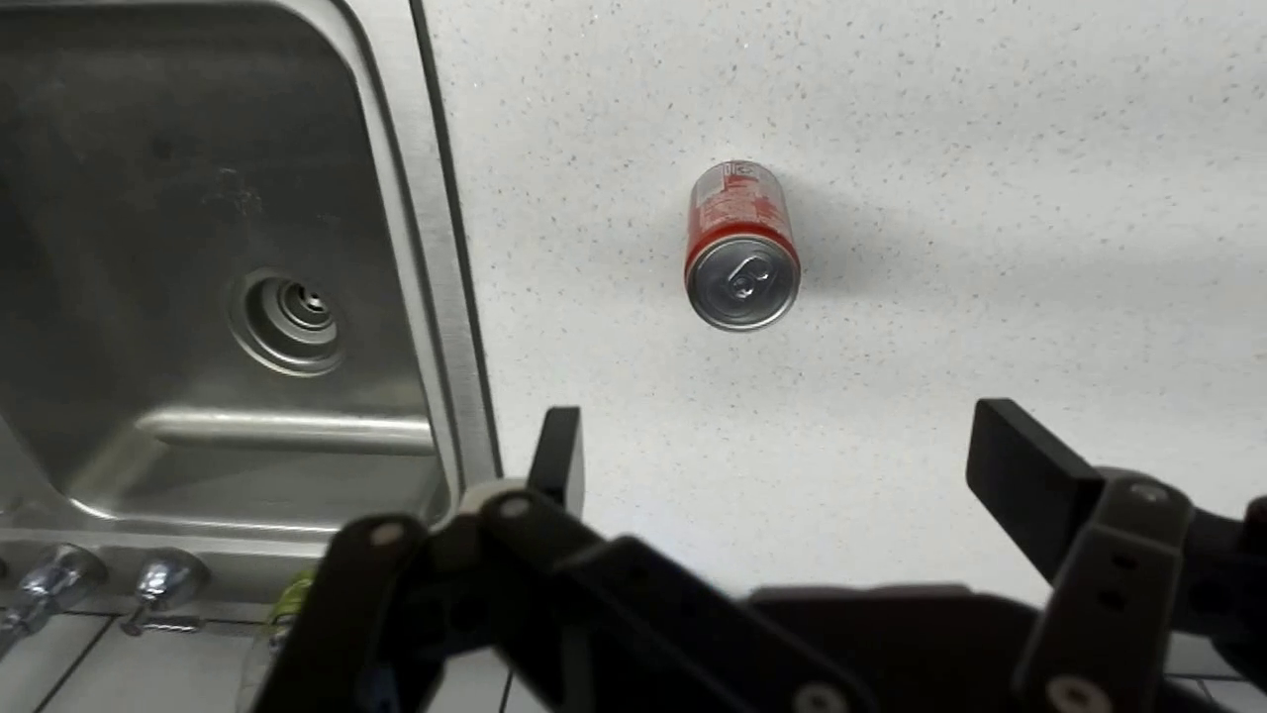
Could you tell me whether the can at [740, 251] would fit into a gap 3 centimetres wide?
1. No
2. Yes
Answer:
1
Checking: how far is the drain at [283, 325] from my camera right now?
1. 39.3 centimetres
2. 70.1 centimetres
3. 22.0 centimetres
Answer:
2
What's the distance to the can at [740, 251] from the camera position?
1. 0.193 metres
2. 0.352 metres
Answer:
2
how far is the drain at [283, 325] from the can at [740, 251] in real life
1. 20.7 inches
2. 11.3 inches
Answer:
1
